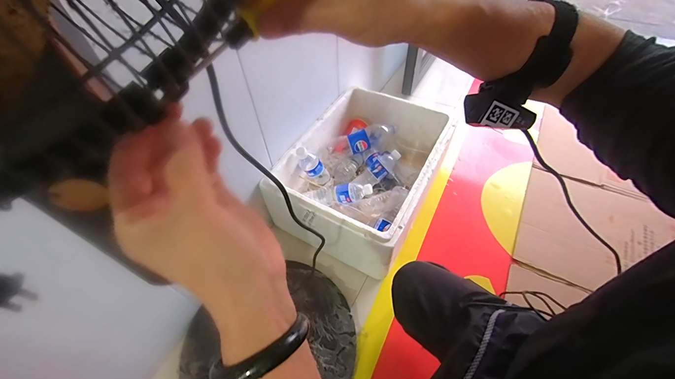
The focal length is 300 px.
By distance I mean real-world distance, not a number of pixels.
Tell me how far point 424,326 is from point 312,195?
1.897 ft

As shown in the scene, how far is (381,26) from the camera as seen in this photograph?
0.652ft

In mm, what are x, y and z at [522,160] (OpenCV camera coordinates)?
(708, -112, 1140)

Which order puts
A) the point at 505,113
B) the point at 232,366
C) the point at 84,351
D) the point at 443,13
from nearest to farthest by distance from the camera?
1. the point at 232,366
2. the point at 443,13
3. the point at 505,113
4. the point at 84,351

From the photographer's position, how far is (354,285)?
0.896 m

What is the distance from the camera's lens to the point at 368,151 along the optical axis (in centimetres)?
109.2

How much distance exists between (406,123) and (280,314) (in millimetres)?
1008

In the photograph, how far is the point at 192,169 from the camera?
16.7cm

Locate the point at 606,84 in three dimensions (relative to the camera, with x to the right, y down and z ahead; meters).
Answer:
(0.211, -0.082, 0.233)

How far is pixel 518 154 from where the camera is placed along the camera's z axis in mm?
1151

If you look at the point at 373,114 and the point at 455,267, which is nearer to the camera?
the point at 455,267

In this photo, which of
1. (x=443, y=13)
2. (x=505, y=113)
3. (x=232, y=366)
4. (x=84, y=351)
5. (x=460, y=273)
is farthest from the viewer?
(x=460, y=273)

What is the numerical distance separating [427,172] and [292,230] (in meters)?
0.447

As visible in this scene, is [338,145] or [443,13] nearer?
[443,13]

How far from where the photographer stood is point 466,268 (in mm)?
941

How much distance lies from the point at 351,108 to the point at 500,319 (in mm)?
883

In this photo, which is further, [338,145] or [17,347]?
[338,145]

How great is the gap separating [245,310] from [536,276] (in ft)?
3.208

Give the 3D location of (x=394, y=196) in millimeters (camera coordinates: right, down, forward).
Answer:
(185, 21, 958)

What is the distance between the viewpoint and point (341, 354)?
2.429 feet

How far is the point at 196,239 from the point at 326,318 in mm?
700

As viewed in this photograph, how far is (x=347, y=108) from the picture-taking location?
114.7 centimetres

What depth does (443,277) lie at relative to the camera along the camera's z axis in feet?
2.056
